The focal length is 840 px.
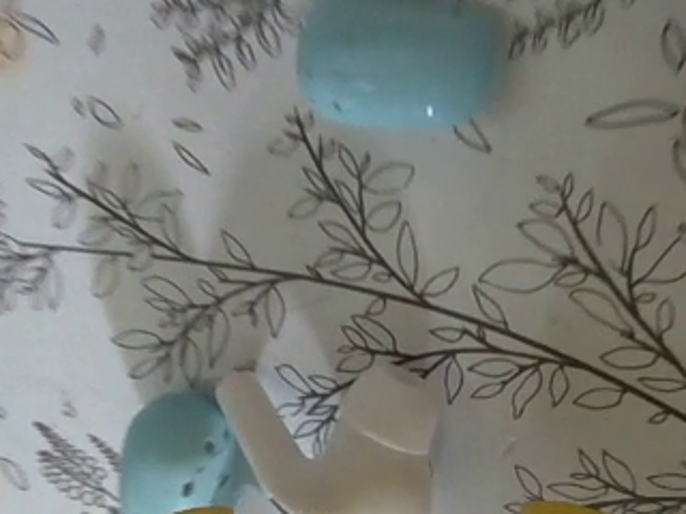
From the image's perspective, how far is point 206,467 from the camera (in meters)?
0.11

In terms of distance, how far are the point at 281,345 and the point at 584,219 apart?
0.04 meters

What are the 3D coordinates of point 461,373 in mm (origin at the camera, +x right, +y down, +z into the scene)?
(15, 15, 106)

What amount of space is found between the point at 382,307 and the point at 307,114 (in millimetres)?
26

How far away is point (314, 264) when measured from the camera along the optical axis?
109 millimetres

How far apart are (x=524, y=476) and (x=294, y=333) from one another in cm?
3.5

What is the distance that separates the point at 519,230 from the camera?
98 millimetres

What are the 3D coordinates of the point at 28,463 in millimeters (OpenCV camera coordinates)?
(-51, 34, 139)

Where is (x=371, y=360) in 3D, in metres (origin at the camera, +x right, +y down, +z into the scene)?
(0.004, 0.014, 0.110)

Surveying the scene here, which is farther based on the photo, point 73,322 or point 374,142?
point 73,322

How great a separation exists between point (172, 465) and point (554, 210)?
0.192ft

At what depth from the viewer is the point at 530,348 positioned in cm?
10.2

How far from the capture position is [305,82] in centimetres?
8.8

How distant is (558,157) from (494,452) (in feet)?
0.13

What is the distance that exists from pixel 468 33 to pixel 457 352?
0.04 meters

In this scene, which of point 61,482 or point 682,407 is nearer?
point 682,407

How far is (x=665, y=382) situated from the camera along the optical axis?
97 millimetres

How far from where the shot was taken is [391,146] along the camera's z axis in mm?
101

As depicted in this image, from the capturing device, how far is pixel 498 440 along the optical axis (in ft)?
0.35

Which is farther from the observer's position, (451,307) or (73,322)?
(73,322)

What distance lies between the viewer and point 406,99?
0.09 m
